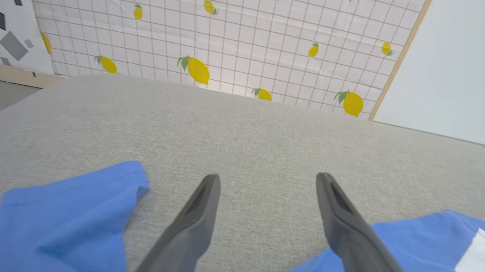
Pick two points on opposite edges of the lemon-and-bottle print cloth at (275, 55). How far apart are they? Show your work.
True span ≈ 123.2 cm
Endpoints: (51, 55), (399, 55)
Apparent span = 399 − 51 = 348 px
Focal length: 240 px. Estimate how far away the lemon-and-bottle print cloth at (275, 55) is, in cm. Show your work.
Depth = focal length × true span / apparent span = 240 × 123.2 / 348 = 85.0 cm
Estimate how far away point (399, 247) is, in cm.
20.4
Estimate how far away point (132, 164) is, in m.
0.225
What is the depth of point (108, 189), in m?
0.198
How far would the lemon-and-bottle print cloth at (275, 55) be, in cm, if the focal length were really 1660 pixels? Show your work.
Depth = focal length × true span / apparent span = 1660 × 123.2 / 348 = 587.7 cm
